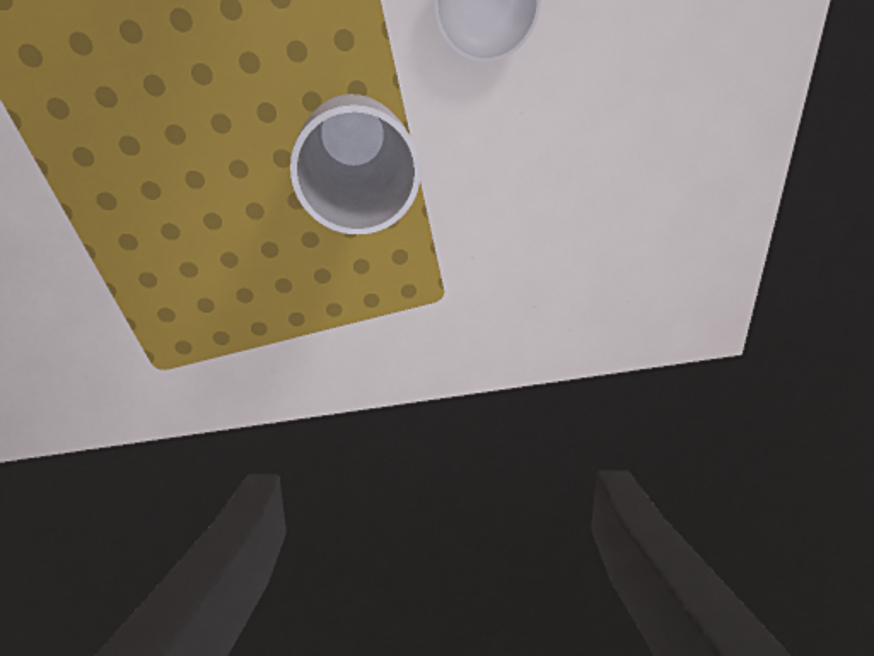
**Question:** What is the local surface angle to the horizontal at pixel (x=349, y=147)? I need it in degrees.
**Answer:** 0

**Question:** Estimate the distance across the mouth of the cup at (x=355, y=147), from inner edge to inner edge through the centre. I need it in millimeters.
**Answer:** 81

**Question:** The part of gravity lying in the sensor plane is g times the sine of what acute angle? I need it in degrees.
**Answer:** 31

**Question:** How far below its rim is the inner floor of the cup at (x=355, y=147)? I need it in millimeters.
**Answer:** 127

